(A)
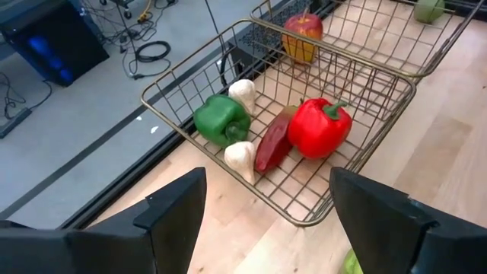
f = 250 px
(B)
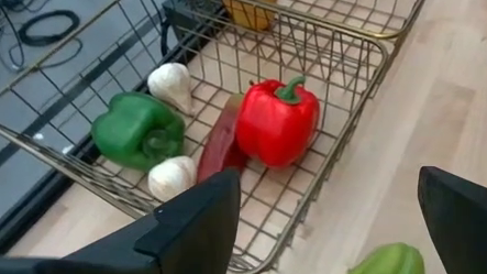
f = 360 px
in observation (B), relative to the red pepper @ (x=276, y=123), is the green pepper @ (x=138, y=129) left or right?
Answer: left
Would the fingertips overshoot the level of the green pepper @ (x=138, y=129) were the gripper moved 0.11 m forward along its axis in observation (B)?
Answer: no
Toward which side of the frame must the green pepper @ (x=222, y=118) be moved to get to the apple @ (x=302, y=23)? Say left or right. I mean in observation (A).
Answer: right
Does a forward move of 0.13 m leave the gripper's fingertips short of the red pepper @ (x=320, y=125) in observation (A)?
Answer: yes
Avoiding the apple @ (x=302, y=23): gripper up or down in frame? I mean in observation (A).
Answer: down
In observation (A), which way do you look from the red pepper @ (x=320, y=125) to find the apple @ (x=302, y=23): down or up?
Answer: up
